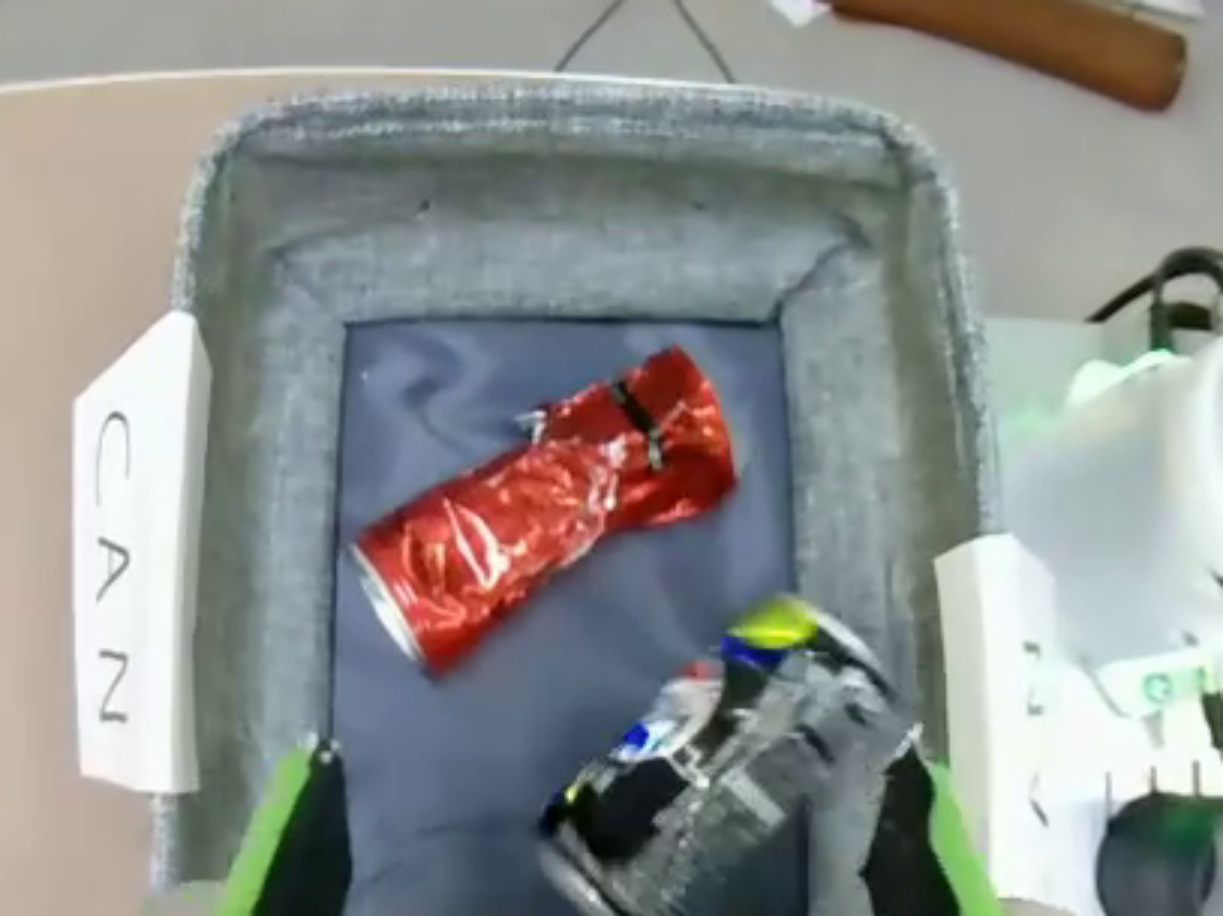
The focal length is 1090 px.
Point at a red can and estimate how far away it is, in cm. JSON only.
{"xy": [548, 509], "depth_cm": 33.2}
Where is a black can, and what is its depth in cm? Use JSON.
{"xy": [725, 761], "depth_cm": 31.3}
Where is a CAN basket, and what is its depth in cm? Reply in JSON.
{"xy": [887, 340], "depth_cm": 34.9}
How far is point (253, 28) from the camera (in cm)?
138.4
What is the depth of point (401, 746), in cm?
35.4
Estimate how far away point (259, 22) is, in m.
1.39
